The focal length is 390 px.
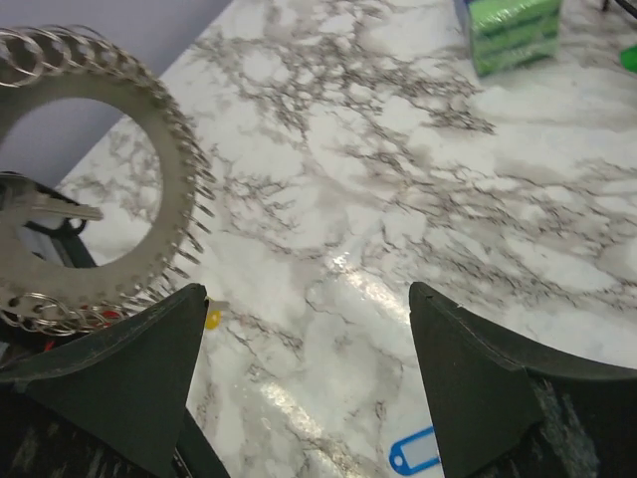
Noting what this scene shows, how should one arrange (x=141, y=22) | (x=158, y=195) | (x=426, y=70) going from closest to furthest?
(x=426, y=70) < (x=158, y=195) < (x=141, y=22)

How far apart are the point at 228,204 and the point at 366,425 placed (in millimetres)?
283

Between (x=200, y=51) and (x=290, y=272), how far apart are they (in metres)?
0.466

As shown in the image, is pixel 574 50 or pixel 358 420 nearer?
pixel 358 420

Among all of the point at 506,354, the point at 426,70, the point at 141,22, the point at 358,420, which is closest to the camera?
the point at 506,354

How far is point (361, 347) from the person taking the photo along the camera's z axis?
1.048 feet

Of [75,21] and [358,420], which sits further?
[75,21]

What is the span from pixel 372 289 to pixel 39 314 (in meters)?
0.236

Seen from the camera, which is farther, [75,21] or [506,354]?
[75,21]

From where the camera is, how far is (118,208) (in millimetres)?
540

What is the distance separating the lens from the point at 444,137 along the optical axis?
14.91 inches

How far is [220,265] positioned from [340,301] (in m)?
0.148

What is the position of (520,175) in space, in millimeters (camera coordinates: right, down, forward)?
(170, -56, 331)

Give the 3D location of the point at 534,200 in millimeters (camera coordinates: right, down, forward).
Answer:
(175, -33, 317)

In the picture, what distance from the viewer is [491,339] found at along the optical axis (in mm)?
89

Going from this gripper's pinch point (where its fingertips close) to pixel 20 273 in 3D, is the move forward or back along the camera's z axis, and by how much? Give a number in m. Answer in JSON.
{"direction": "forward", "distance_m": 0.034}

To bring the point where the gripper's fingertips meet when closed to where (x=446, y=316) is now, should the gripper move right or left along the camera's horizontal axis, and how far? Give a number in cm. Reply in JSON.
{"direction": "right", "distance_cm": 4.0}

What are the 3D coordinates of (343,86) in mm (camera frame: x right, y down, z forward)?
(27, -186, 468)

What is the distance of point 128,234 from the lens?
505mm

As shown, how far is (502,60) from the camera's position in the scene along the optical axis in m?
0.367

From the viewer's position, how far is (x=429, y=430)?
27.3cm

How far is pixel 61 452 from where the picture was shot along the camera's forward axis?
0.220 ft

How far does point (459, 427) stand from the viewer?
0.312ft

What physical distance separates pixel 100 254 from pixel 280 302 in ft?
0.960

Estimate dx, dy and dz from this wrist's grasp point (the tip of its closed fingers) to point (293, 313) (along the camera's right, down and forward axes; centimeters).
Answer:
(-2.0, 4.6, 21.0)

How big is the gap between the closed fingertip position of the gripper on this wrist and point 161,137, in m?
0.128

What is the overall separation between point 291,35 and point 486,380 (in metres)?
0.587
